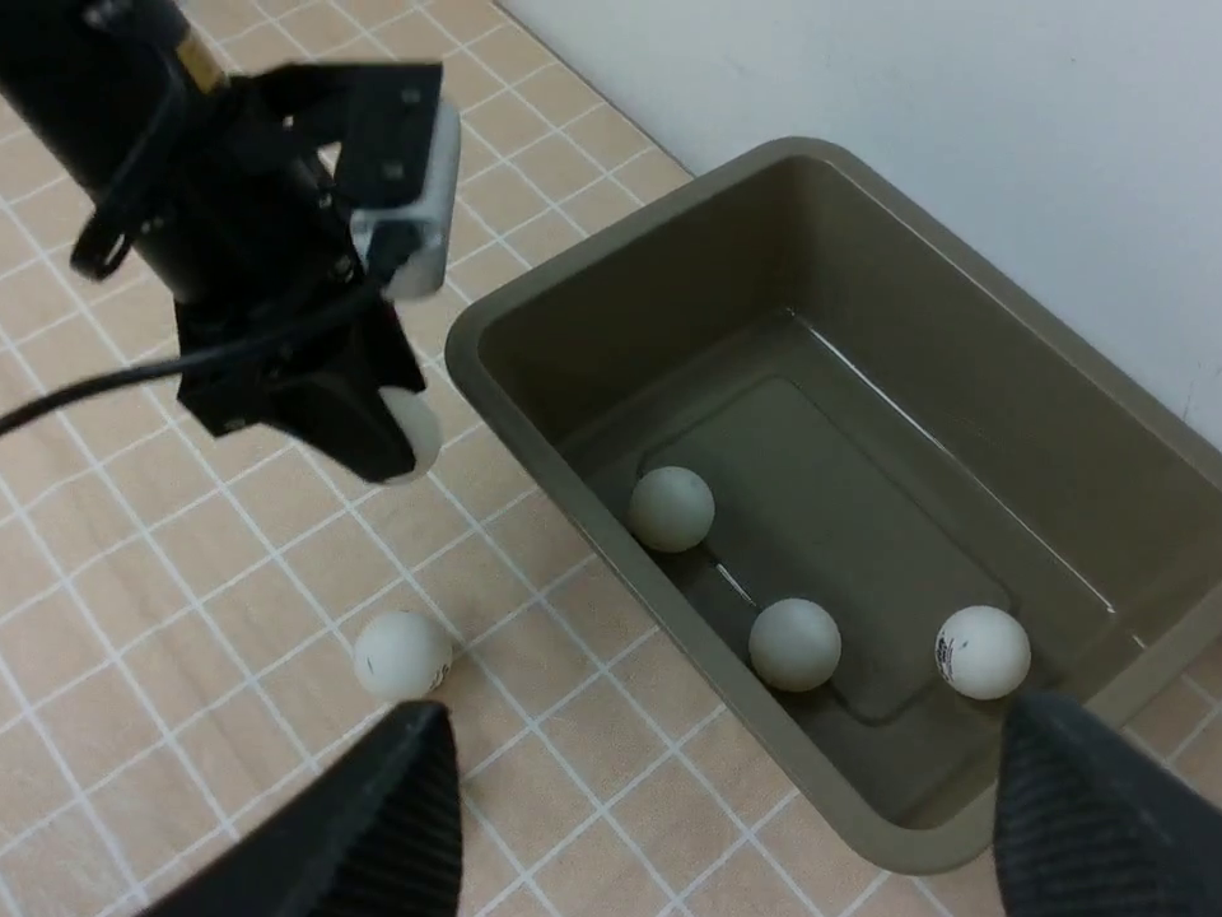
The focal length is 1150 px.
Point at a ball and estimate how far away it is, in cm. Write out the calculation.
Location: (791, 638)
Edges: (749, 645), (840, 645)
Apparent size = 840 - 749 = 91 px
Actual size: about 3.9 cm
Distance from the camera = focal length * actual size / apparent size = 1150 * 3.9 / 91 = 49.3 cm
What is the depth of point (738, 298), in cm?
60.2
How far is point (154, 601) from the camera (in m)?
0.521
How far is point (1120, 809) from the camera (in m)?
0.091
